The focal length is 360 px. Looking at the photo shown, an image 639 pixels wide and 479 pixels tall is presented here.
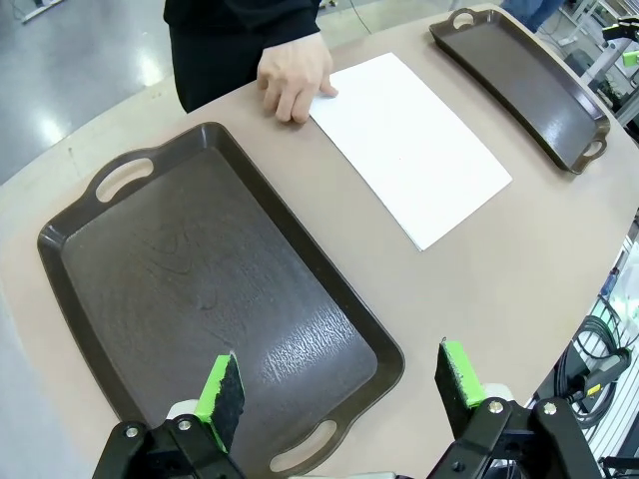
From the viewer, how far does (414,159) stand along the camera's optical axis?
0.489 metres

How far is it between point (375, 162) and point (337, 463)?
0.380 metres

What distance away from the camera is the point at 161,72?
1.593 metres

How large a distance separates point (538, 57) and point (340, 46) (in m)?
0.480

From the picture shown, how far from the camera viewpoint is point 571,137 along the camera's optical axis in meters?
0.566

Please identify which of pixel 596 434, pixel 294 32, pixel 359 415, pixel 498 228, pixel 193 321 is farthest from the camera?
pixel 596 434

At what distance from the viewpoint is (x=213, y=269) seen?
0.395m

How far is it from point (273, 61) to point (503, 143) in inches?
15.28

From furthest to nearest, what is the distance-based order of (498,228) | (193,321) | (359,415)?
(498,228) > (193,321) > (359,415)

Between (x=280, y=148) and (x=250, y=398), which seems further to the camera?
(x=280, y=148)

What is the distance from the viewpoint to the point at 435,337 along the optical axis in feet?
1.334

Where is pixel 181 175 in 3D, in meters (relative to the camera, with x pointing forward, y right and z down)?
(0.430, -0.175, -0.084)

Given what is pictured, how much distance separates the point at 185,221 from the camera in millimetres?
410

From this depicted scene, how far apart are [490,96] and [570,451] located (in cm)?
64.5

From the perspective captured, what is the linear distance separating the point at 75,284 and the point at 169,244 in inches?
5.24

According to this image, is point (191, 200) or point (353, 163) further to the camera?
point (353, 163)

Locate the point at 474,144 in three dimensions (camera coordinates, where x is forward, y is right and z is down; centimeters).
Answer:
(51.9, 24.4, -15.3)

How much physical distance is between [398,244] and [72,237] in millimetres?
416

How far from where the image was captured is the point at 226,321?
0.377m

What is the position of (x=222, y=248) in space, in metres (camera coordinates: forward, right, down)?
(0.405, -0.112, 0.009)

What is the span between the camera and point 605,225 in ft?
1.688

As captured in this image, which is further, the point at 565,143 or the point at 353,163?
the point at 565,143

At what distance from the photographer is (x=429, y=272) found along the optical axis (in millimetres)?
434
